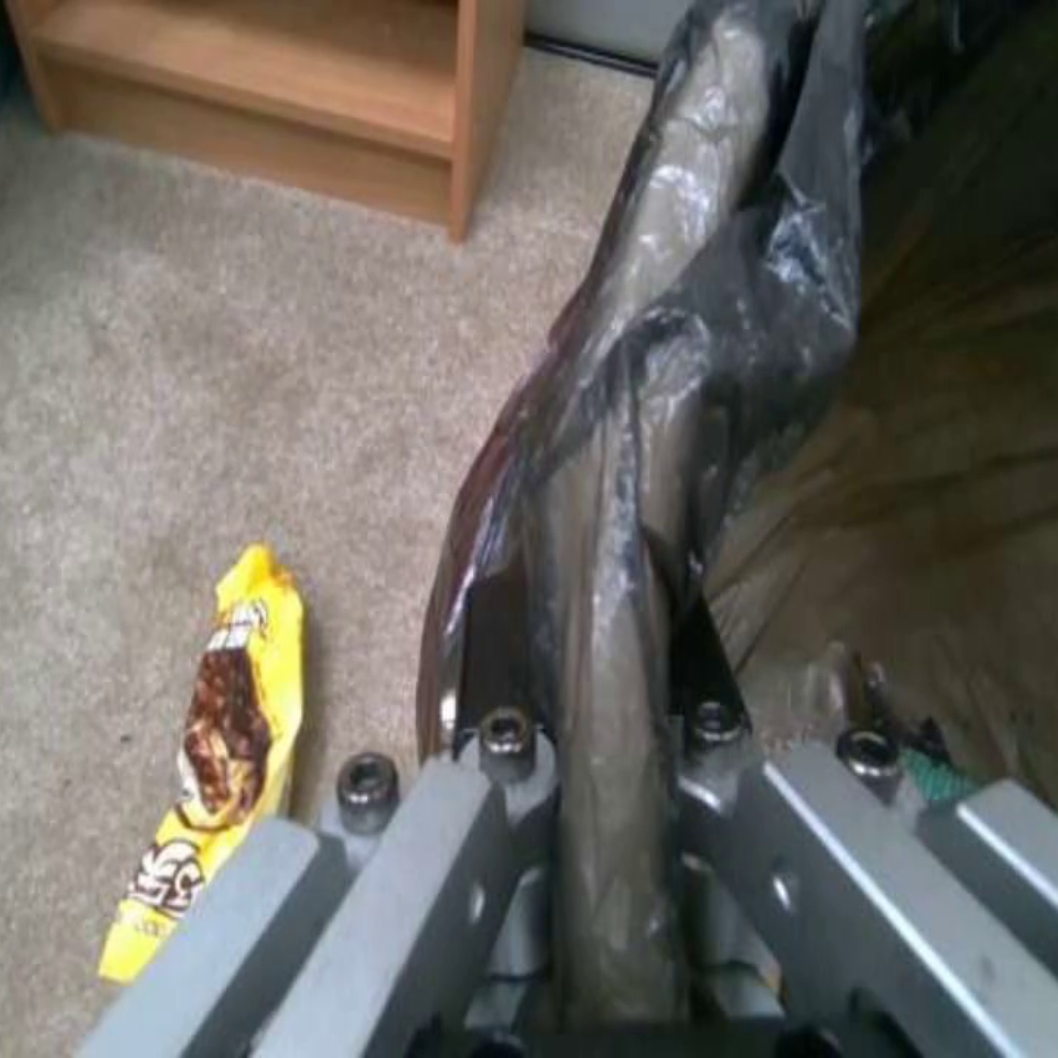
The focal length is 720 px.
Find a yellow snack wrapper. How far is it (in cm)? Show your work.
Location: (216, 766)
Edges: (176, 760), (288, 796)
Size in the image = √((288 - 176)² + (796 - 760)²) = 118 px
Physical size ≈ 5.7 cm
Depth = focal length × physical size / size in the image = 720 × 5.7 / 118 = 34.8 cm
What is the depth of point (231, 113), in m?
0.62
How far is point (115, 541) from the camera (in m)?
0.46
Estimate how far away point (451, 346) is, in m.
0.58
